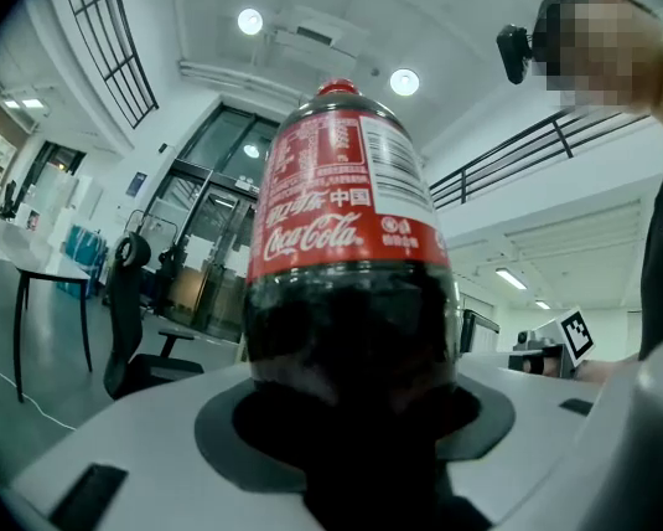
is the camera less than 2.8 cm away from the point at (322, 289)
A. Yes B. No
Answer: B
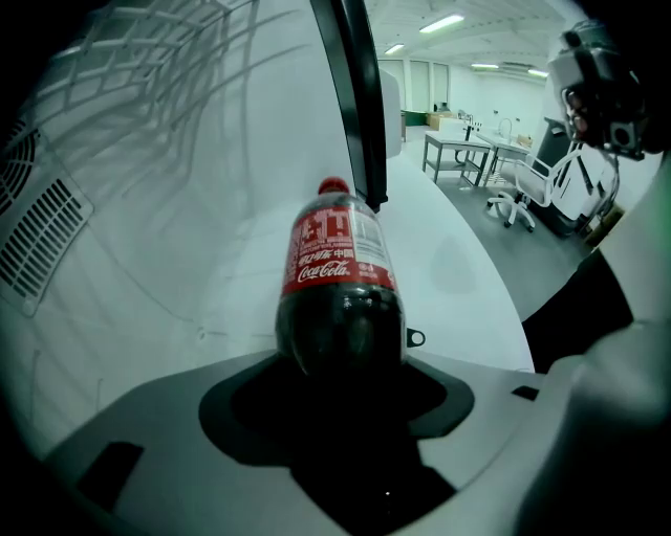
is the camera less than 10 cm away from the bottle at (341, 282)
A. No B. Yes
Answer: B
